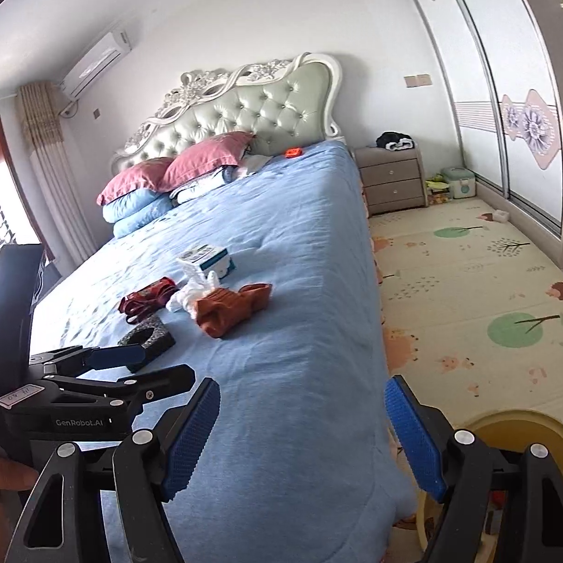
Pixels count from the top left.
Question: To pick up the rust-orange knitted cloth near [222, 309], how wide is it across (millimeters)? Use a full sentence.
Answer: The physical width of the rust-orange knitted cloth near [222, 309] comes out to 40 millimeters.

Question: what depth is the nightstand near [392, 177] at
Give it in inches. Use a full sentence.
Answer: From the viewpoint of this photo, the nightstand near [392, 177] is 62.3 inches away.

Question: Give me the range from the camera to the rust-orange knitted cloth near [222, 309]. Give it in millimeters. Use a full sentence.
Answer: The rust-orange knitted cloth near [222, 309] sits 268 millimeters from the camera.

